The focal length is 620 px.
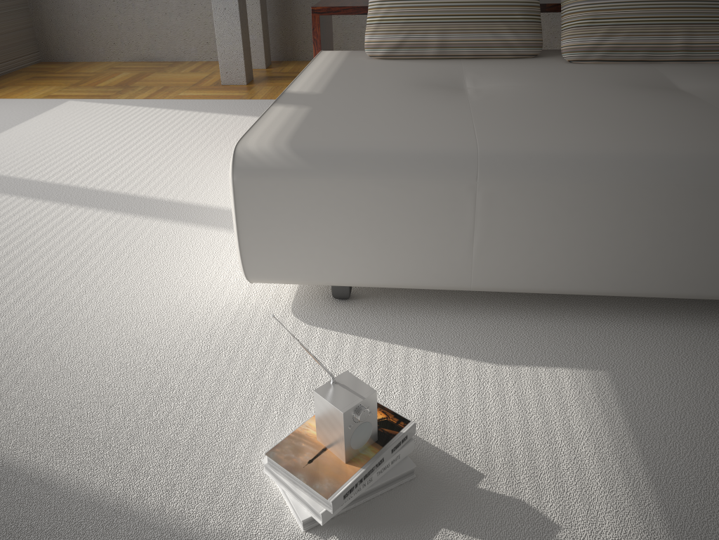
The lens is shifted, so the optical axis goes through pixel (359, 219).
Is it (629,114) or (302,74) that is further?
(302,74)

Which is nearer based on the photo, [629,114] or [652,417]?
[652,417]

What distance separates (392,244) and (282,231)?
31 cm

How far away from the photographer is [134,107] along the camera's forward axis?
421 cm

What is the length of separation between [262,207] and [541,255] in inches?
31.0

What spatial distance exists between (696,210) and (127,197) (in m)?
2.23

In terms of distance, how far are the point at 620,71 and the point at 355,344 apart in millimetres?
1581

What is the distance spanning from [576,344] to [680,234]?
0.40m

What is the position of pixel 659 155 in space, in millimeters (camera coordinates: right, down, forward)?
(776, -168, 1604)

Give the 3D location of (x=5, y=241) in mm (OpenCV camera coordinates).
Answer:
(-1362, 82, 2392)

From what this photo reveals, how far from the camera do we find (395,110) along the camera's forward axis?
2.01 meters

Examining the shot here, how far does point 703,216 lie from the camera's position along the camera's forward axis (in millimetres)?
1615

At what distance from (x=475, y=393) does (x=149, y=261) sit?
126 cm

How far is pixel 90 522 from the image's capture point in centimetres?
124

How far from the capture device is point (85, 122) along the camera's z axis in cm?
389

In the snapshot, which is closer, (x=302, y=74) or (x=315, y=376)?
(x=315, y=376)

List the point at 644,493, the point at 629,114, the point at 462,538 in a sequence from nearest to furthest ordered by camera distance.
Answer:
the point at 462,538, the point at 644,493, the point at 629,114

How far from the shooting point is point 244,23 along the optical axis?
464cm

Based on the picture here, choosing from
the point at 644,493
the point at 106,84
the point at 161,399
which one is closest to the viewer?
the point at 644,493

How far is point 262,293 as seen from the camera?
2.00 meters

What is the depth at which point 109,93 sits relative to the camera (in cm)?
461

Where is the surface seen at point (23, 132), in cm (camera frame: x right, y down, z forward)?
(-202, -53, 373)

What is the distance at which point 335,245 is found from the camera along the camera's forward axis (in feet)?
5.81
